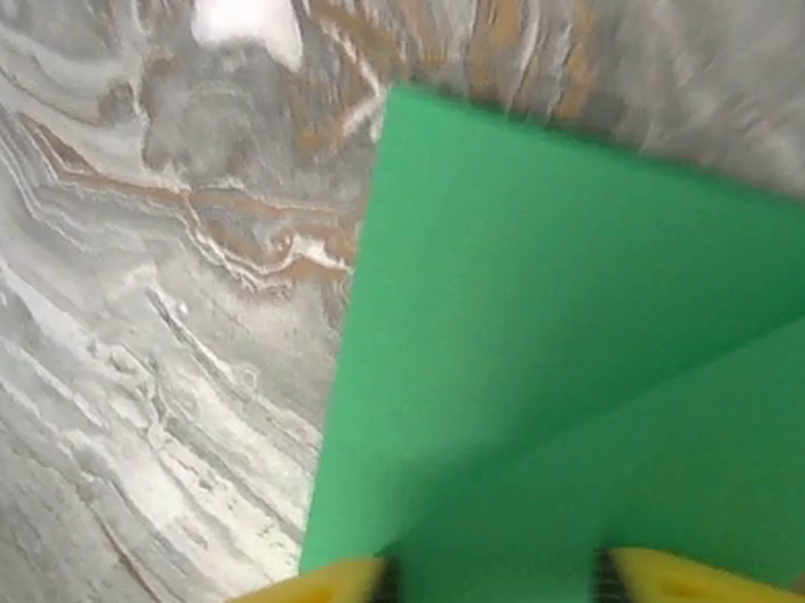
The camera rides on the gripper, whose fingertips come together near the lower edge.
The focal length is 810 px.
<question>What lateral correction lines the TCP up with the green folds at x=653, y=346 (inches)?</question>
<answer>0.7 in to the right</answer>
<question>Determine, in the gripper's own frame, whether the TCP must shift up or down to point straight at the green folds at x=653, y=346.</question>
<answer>up</answer>
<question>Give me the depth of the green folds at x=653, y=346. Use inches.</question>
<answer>3.6 in</answer>
